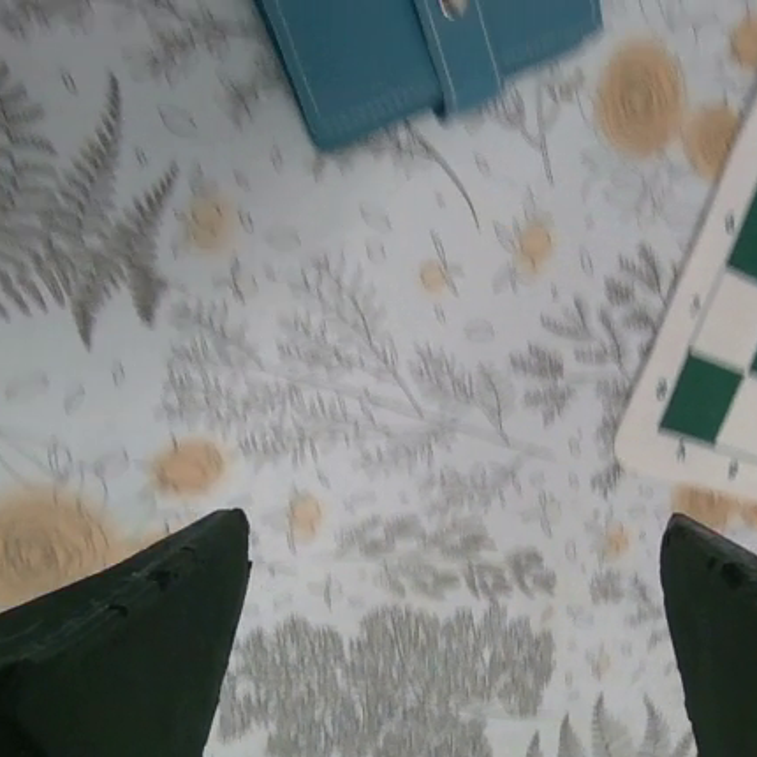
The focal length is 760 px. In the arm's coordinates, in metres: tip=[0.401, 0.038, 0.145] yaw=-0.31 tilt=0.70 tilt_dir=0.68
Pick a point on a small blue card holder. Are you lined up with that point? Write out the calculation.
Small blue card holder: at (386, 60)
Spot straight below the gripper: (297, 382)
Gap right in the image ≈ 0.028 m
Gap up in the image ≈ 0.100 m
Image right, in the arm's axes = (cos(yaw), sin(yaw)) = (cos(-0.31), sin(-0.31)) = (0.952, -0.305)
Image up, in the arm's axes = (-sin(yaw), cos(yaw)) = (0.305, 0.952)
Move = gap right × image right + gap up × image up = 0.028 × (0.952, -0.305) + 0.100 × (0.305, 0.952) = (0.057, 0.087) m
Goal = tip + move = (0.401, 0.038) + (0.057, 0.087) = (0.458, 0.125) m
Distance to move = √(0.057² + 0.087²) = 0.104 m
Lined up (within 0.02 m)? 0.104 ≥ 0.02, so no
